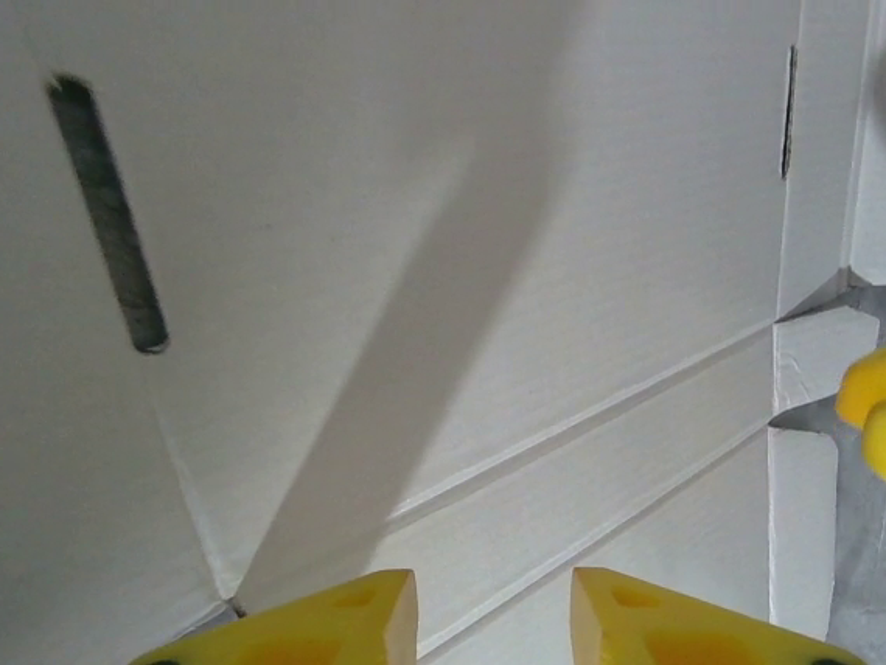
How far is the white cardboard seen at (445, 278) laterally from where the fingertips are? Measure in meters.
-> 0.010m left
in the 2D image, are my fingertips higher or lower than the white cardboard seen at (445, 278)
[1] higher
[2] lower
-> 2
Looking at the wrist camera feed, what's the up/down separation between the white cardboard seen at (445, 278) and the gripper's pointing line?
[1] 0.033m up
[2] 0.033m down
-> 1
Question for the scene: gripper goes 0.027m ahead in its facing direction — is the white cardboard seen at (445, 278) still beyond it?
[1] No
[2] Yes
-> 2
